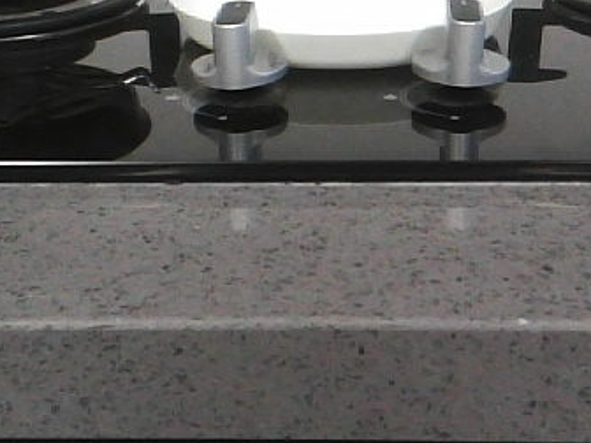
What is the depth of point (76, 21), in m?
0.47
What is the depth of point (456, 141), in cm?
35.9
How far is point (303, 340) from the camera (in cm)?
23.4
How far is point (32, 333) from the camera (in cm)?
23.5
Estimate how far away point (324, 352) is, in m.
0.24
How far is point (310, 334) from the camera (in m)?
0.23
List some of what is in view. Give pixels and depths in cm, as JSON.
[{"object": "black glass cooktop", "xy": [296, 64], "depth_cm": 39.7}]
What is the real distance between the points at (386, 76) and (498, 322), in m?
0.19
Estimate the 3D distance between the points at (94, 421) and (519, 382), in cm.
12.0
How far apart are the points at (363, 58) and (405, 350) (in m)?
0.19
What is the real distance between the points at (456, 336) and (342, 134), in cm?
63.4
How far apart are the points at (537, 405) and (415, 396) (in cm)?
3.4
